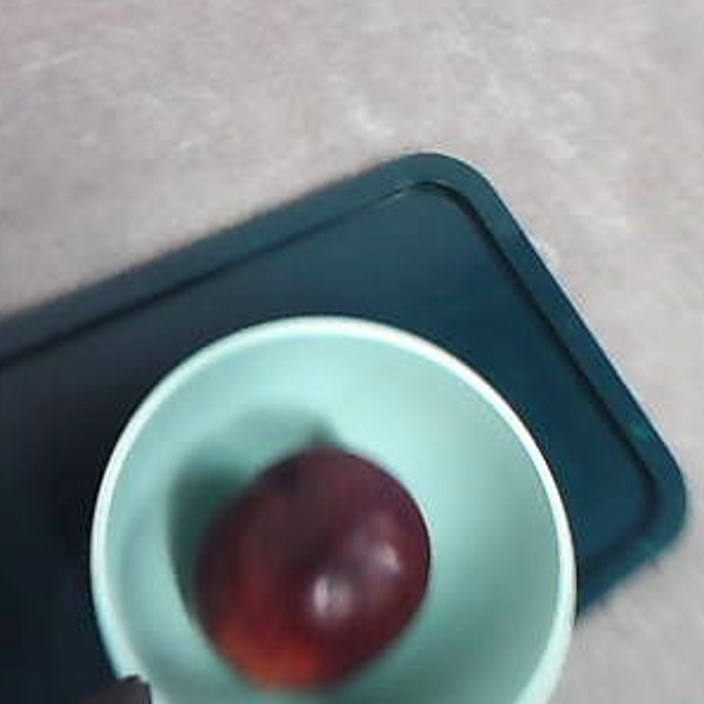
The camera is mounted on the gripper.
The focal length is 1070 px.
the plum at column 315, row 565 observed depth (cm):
26.4
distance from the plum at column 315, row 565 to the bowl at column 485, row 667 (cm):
5.7
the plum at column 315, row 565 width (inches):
2.4
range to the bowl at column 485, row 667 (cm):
28.8
